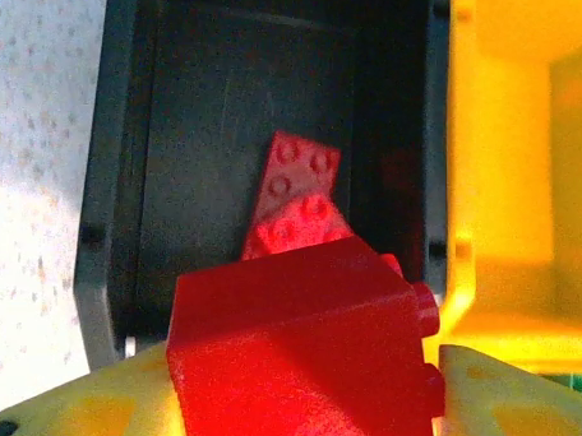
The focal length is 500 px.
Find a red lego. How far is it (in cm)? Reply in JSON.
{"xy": [310, 397], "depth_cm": 7.8}
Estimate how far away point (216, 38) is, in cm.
23.8
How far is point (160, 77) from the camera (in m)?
0.23
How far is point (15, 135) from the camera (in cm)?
21.4
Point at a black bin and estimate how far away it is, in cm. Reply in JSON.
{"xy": [266, 13], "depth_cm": 24.2}
